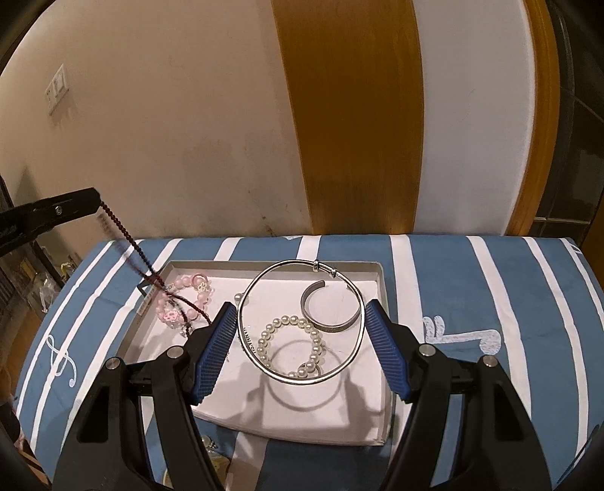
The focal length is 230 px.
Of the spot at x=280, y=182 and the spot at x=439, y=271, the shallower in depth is the spot at x=439, y=271.
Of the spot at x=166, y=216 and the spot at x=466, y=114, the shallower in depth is the spot at x=466, y=114.
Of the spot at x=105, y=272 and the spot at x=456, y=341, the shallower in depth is the spot at x=456, y=341.
